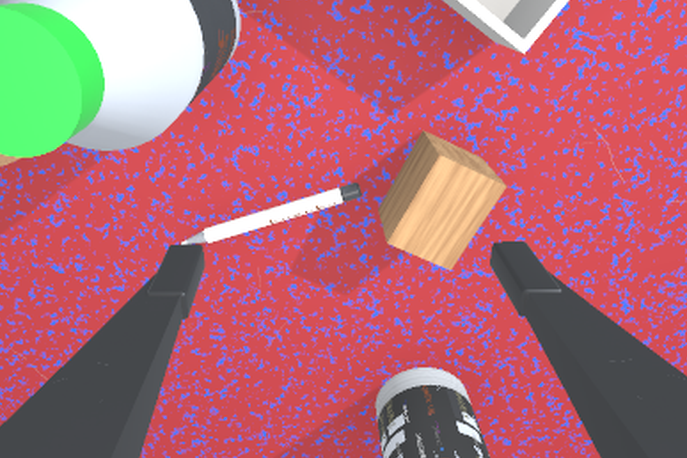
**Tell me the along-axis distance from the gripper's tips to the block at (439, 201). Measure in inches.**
That'd be 3.4 inches.

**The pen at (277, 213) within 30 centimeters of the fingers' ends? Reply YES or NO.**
YES

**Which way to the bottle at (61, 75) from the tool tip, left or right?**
Going by the photo, left.

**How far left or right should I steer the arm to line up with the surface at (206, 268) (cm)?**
6.7 centimeters to the left, roughly.

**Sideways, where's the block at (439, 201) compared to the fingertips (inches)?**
From here, 1.9 inches to the right.

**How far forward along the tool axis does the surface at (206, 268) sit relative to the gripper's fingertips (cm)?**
Looks like 12.5 centimeters.

